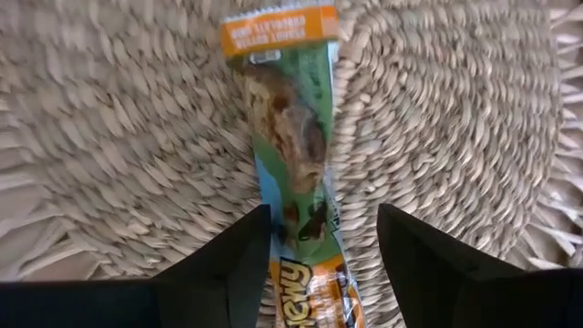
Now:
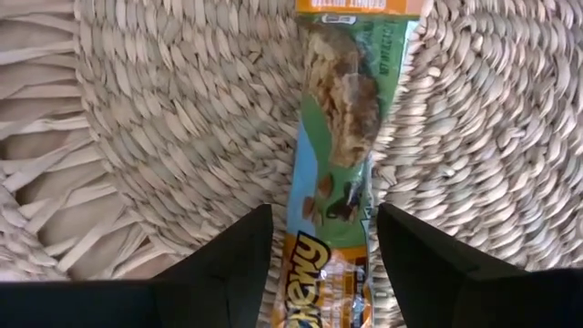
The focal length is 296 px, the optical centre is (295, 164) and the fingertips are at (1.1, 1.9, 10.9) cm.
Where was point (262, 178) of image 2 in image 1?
[197, 180]
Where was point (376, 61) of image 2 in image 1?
[309, 89]
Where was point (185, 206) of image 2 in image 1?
[113, 203]
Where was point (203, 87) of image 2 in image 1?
[144, 84]
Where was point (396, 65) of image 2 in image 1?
[327, 87]
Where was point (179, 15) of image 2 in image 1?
[126, 10]
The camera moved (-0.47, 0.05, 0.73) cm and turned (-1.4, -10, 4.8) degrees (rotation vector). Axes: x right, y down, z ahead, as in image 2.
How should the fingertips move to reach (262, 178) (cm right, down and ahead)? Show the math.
Same point in image 1: (197, 180)
Lens distortion: small
With the camera's turn undone = (197, 180) rotated by (1.4, 10, -4.8) degrees = (253, 178)
Shift in x = 253 − 262 = -9 px, too small to triangulate
Depth ≈ 11.3 cm
Right of the camera = (x − centre x) × depth / focal length = (262 − 295) × 11.3 / 296 = -1.3 cm
Down from the camera = (y − centre y) × depth / focal length = (178 − 164) × 11.3 / 296 = 0.5 cm
Offset = (right, down, depth) − fingertips = (-1.3, 0.5, 11.3) − (1.1, 1.9, 10.9) = (-2.4, -1.4, 0.4) cm
If I closed now, would that point be between the fingertips? maybe
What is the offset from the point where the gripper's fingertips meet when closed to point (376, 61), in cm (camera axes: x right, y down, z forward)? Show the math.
Same point in image 1: (309, 89)
Lens distortion: small, but there's too little parallax to triangulate reliably
Depth ≈ 9.9 cm
Right of the camera = (x − centre x) × depth / focal length = (376 − 295) × 9.9 / 296 = 2.7 cm
Down from the camera = (y − centre y) × depth / focal length = (61 − 164) × 9.9 / 296 = -3.4 cm
Offset = (right, down, depth) − fingertips = (2.7, -3.4, 9.9) − (1.1, 1.9, 10.9) = (1.6, -5.3, -1.0) cm
If I closed now, would that point be between the fingertips? no
